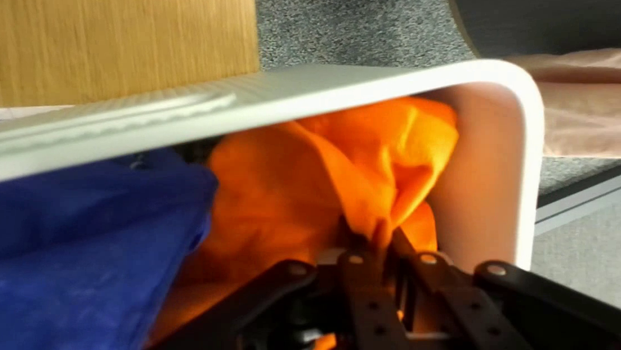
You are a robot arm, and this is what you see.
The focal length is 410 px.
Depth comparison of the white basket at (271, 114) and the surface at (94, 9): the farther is the surface at (94, 9).
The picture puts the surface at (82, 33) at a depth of 20.9 centimeters.
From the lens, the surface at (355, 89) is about 10.8 centimeters away.
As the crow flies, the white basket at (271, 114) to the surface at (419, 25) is 99.2 centimeters.
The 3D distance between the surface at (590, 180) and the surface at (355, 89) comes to 141.0 centimeters.
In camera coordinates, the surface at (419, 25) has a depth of 99.5 centimeters.
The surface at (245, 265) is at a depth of 15.5 centimeters.
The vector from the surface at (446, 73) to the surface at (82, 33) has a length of 18.6 centimeters.
